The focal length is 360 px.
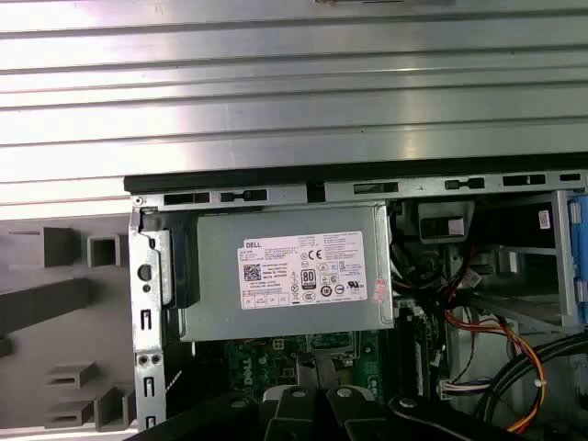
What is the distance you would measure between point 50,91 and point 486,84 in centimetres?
47.1

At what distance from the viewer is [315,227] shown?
0.734 ft

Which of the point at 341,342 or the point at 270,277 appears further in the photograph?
the point at 341,342

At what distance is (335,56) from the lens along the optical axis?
0.391 m

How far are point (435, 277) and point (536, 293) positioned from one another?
11.4 centimetres

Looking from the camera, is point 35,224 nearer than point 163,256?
No

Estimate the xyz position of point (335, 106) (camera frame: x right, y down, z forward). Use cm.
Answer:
(4.4, -12.7, 38.9)

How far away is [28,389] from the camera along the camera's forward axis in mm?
365

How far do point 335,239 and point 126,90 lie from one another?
301mm

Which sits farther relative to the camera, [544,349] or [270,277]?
[544,349]

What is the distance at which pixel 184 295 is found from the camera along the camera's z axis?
21.1cm

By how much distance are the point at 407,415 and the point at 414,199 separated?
0.507 ft

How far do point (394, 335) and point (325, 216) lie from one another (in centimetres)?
19.7

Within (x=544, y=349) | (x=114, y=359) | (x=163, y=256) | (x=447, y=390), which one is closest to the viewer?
(x=163, y=256)

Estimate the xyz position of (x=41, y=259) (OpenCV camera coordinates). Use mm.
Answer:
(-232, 32, 330)

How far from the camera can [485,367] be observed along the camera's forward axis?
1.212 ft

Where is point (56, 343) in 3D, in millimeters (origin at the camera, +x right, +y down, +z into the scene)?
(-243, 121, 367)

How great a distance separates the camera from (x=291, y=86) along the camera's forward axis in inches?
15.30

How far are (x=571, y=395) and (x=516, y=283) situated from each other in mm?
138

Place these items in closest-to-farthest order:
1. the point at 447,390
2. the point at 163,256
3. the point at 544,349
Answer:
the point at 163,256
the point at 544,349
the point at 447,390

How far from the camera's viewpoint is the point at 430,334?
35.1cm

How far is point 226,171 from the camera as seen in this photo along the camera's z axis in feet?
0.704

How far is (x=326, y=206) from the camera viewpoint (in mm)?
222
